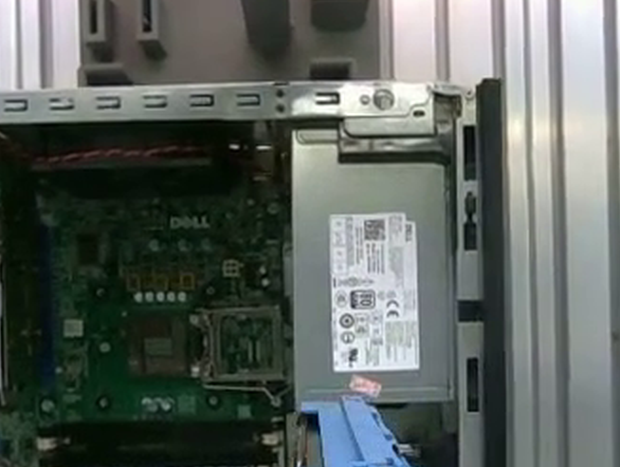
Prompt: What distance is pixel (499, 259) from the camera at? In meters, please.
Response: The camera is 0.361 meters from pixel (499, 259).

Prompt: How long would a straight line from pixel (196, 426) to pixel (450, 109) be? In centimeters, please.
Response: Around 26.8 centimeters.

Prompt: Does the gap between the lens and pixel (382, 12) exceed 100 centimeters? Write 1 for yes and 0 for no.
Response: 0

